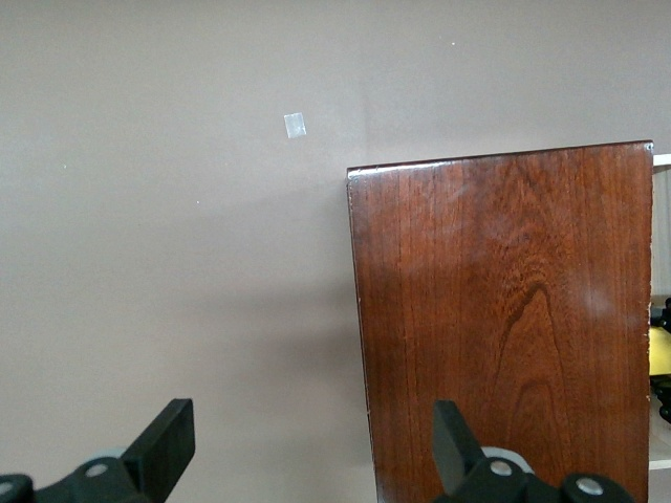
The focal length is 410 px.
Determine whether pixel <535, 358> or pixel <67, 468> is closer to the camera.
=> Pixel <535, 358>
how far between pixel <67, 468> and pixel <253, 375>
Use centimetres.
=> Approximately 32.1 centimetres
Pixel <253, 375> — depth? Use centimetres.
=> Approximately 58.5 centimetres
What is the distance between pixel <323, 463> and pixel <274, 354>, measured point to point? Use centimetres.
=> Approximately 18.5 centimetres
